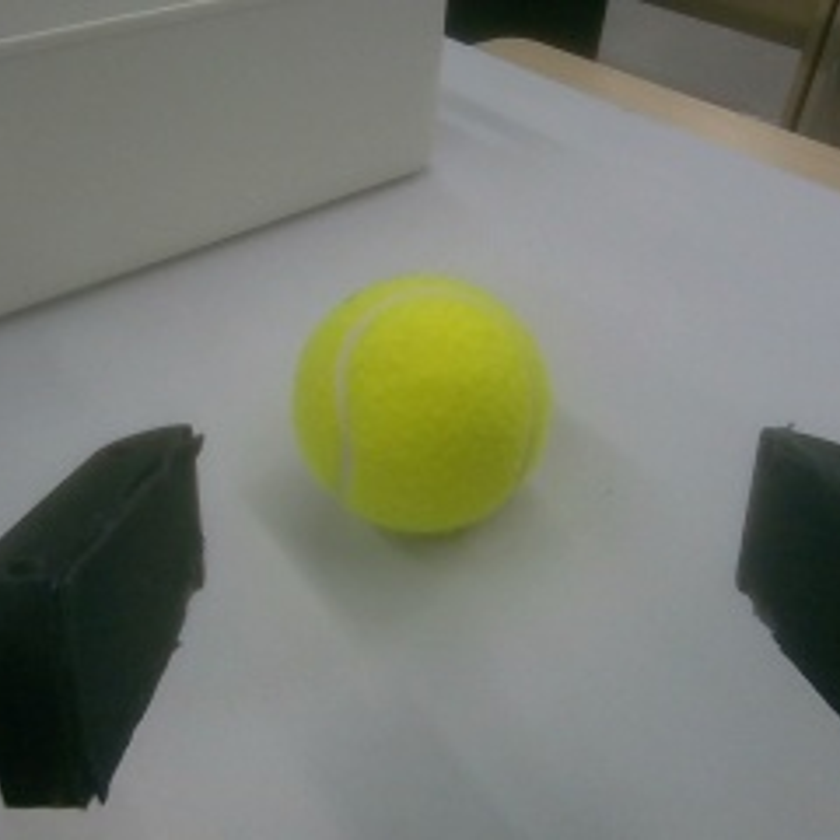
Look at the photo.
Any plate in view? no
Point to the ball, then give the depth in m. x=421, y=404, 0.172 metres
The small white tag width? small white tag not found
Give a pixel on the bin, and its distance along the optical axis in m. x=68, y=159, 0.265 metres
